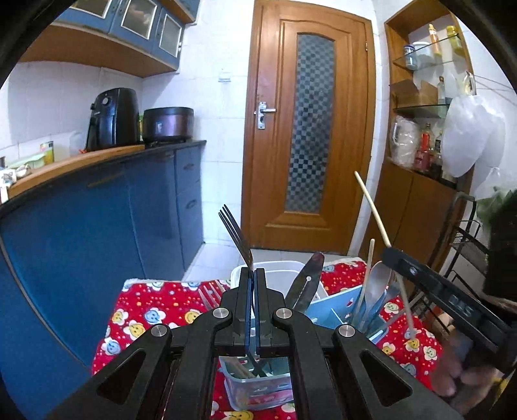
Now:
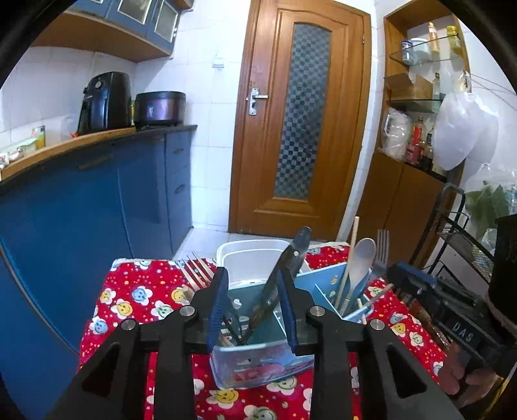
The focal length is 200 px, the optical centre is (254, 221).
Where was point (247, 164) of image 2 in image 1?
[258, 179]
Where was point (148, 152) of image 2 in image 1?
[158, 169]
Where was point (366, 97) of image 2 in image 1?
[373, 106]
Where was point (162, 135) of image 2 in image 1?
[171, 151]
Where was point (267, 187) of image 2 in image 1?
[278, 201]
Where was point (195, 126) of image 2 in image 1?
[205, 141]
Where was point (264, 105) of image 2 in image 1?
[273, 119]
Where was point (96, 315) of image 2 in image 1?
[108, 336]
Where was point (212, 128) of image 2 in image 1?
[221, 143]
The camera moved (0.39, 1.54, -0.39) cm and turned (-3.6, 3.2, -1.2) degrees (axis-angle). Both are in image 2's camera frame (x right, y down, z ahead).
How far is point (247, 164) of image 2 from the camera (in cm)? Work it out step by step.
In image 1: (258, 179)
Lens distortion: small
Without the rotation = (258, 179) rotated by (3.6, -3.2, 1.2) degrees = (248, 166)
Shift in y = 166 − 164 = 2 px, too small to triangulate
Depth by eye ≈ 127.8 cm
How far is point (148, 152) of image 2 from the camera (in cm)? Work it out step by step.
In image 1: (158, 169)
Lens distortion: too large to triangulate
Depth by eye ≈ 72.3 cm
